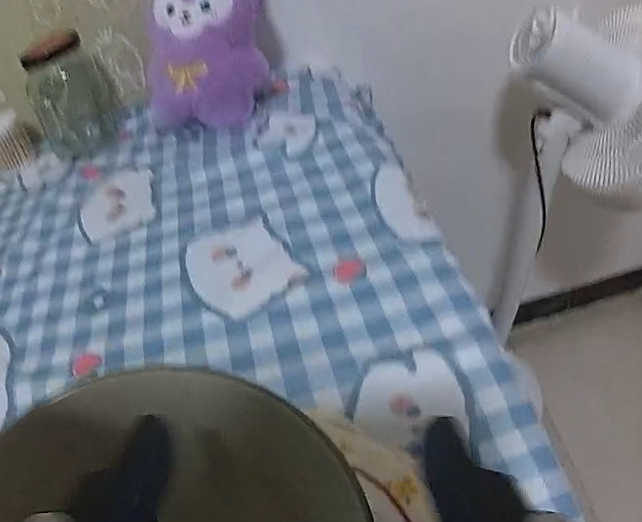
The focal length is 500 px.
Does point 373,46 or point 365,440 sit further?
point 373,46

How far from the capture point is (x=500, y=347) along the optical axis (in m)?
0.29

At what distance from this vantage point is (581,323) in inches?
45.84

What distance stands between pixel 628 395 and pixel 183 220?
1.09 metres

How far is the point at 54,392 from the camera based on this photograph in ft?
0.98

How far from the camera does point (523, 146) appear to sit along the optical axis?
79.5 centimetres

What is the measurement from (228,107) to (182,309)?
25.8 centimetres

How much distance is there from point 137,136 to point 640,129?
59.6cm

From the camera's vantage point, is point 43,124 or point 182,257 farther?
point 43,124

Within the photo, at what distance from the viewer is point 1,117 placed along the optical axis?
1.671 feet

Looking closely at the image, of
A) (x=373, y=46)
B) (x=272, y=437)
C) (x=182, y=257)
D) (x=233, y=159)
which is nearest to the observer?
(x=272, y=437)

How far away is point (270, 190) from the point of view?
0.43 metres

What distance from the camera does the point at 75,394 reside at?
0.465 feet

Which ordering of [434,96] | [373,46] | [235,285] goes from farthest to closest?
[434,96] > [373,46] > [235,285]

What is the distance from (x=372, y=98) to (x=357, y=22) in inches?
4.60

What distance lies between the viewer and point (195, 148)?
1.640 feet

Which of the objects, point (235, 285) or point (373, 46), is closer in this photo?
point (235, 285)

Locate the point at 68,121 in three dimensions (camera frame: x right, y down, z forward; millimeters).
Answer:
(-278, -160, 495)

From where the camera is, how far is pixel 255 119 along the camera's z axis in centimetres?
52.8

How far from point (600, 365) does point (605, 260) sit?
0.26 meters

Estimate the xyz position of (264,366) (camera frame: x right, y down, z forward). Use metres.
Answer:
(-0.034, 0.064, 0.299)

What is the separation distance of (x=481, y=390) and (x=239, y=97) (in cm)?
38.7

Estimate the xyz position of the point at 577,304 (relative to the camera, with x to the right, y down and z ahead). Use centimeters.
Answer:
(66.6, 10.3, 117.7)
